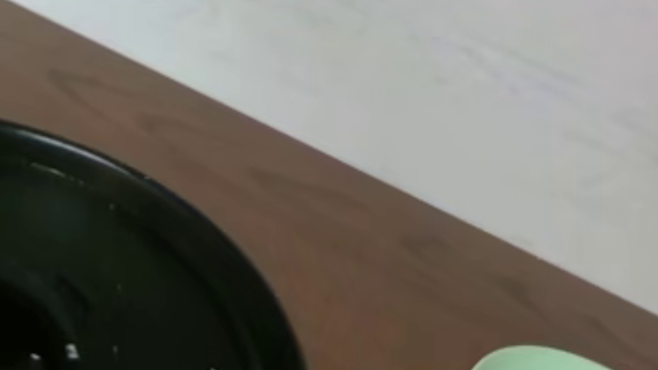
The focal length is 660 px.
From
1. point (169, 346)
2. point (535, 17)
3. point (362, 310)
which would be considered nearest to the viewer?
point (169, 346)

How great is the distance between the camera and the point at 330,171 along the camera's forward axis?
0.599 metres

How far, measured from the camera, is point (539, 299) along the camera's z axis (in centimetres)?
55.3

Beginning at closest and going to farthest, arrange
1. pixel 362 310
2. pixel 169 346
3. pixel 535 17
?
pixel 169 346 → pixel 362 310 → pixel 535 17

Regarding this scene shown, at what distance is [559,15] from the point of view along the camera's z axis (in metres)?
0.550

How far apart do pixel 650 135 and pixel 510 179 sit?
0.380ft

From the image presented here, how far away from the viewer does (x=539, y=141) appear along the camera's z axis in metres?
0.591

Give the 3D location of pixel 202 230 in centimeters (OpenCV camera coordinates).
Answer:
(-8.1, 2.9, 41.0)

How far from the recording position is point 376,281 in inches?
18.75

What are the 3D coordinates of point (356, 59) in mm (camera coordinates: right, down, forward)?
(23, -110, 591)

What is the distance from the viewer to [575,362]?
422 mm

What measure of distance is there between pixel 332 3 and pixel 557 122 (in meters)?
0.218

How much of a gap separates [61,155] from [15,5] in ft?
1.005

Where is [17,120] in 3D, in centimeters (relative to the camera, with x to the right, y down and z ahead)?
(-22.9, -4.7, 46.4)

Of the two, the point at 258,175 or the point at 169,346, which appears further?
the point at 258,175

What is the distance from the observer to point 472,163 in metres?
0.608

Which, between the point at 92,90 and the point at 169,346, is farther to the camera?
the point at 92,90

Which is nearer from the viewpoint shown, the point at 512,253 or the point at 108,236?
the point at 108,236

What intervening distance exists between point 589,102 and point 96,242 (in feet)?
1.361

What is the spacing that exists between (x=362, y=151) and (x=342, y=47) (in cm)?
9.8

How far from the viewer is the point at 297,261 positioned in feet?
1.505

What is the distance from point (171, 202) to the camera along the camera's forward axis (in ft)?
1.380

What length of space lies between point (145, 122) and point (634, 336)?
0.442 m
